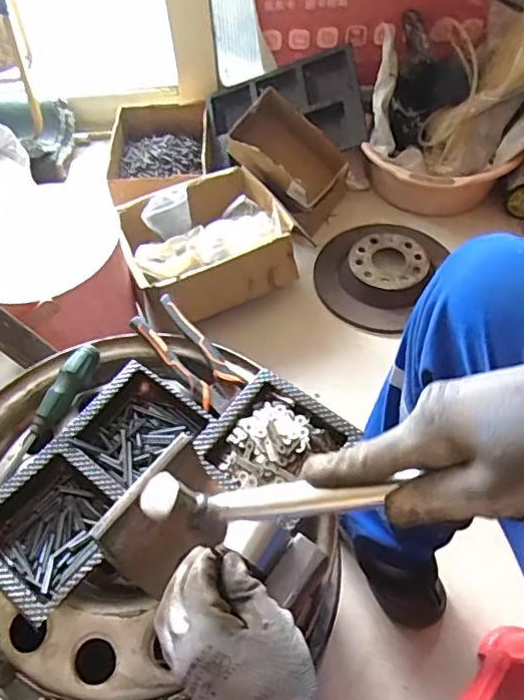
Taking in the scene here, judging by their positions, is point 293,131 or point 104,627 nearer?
point 104,627

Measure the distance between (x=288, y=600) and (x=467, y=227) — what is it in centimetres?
96.0

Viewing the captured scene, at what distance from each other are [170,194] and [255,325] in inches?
11.31

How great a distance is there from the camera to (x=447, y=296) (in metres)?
0.458

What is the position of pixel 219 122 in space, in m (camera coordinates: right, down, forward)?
(-0.093, -0.496, 1.237)

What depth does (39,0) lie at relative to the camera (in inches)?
46.56

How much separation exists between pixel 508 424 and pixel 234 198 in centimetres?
88.9

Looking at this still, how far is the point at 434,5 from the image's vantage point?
1.156m

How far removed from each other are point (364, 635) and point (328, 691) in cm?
8.3

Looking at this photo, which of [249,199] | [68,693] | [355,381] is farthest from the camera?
[249,199]

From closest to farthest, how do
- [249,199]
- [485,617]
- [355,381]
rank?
[485,617] < [355,381] < [249,199]

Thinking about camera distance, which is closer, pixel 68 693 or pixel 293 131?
pixel 68 693

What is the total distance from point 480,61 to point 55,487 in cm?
110.8

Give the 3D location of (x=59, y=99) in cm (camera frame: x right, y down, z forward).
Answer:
(-47.0, -57.9, 129.9)

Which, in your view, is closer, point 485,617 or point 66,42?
point 485,617

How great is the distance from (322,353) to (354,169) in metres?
0.422

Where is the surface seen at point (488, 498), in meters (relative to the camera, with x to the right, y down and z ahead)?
(0.106, 0.070, 0.268)

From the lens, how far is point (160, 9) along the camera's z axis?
116.2cm

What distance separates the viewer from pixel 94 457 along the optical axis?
51.7 cm

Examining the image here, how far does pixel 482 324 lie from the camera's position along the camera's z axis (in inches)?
16.90

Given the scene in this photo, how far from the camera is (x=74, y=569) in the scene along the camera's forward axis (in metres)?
0.464

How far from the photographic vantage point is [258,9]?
3.801 ft

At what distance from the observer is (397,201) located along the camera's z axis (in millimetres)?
1187
